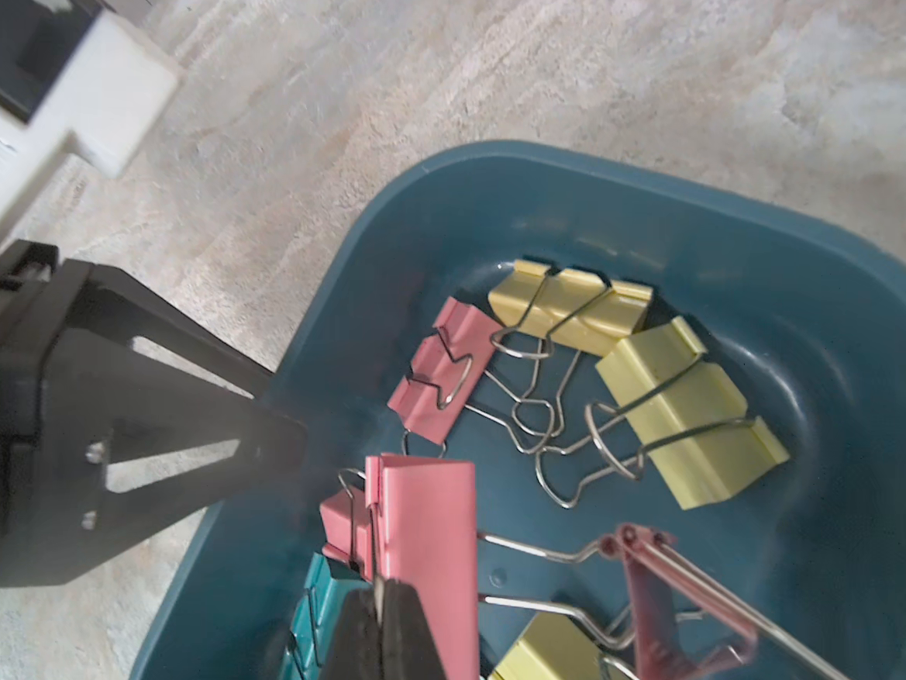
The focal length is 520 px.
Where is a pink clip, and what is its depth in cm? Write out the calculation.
Location: (453, 353)
Edges: (411, 431), (479, 309)
Apparent span = √((479 - 411)² + (431 - 309)²) = 140 px
Real span ≈ 5.1 cm
Distance = focal length · real span / apparent span = 520 · 5.1 / 140 = 18.9 cm
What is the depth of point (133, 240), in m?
0.335
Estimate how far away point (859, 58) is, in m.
0.179
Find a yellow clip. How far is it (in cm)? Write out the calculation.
Location: (556, 292)
Edges: (492, 289), (640, 325)
Apparent span = √((640 - 492)² + (325 - 289)²) = 152 px
Real span ≈ 5.1 cm
Distance = focal length · real span / apparent span = 520 · 5.1 / 152 = 17.4 cm
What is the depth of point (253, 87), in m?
0.319
